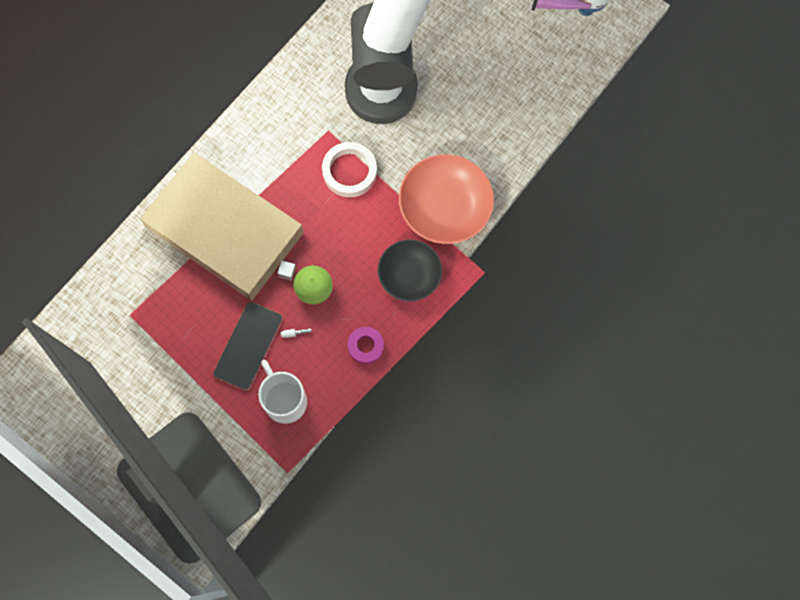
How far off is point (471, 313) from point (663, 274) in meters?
0.506

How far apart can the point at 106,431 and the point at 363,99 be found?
84.2 cm

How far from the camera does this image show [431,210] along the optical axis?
1.817 m

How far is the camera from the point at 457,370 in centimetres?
240.2

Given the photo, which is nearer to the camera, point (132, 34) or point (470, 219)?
point (470, 219)

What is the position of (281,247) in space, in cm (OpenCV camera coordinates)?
(-21.3, -9.5, 174.4)

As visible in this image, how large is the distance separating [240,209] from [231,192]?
3.7cm

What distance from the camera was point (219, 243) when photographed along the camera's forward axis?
1.743m

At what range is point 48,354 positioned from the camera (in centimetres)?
132.1

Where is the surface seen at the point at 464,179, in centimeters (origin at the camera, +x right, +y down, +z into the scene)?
(12.2, -22.7, 182.6)

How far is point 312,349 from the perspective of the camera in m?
1.747

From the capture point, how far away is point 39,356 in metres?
1.730

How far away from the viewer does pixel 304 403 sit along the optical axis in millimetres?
1676

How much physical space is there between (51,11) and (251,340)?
140.5 centimetres

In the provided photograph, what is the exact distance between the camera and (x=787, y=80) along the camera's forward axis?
263.3 cm

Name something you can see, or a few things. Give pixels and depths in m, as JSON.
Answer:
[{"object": "mug", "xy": [282, 396], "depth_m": 1.719}, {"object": "monitor", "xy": [187, 461], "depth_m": 1.680}]

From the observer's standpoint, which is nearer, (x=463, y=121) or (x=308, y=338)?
(x=308, y=338)
